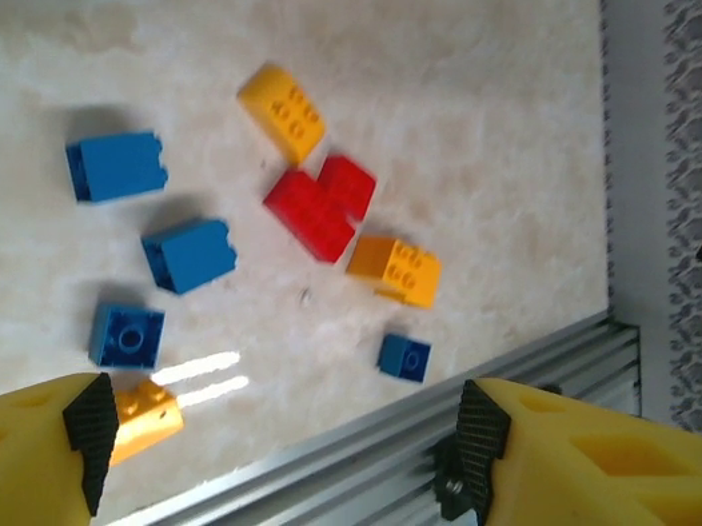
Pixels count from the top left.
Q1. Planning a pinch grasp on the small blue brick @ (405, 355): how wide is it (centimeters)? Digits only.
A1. 4.0

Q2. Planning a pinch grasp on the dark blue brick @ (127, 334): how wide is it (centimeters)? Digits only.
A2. 3.5

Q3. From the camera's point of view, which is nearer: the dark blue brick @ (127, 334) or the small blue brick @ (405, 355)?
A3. dark blue brick

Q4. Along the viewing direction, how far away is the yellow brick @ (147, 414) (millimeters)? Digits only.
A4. 273

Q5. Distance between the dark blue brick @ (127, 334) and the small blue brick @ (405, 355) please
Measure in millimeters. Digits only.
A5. 221

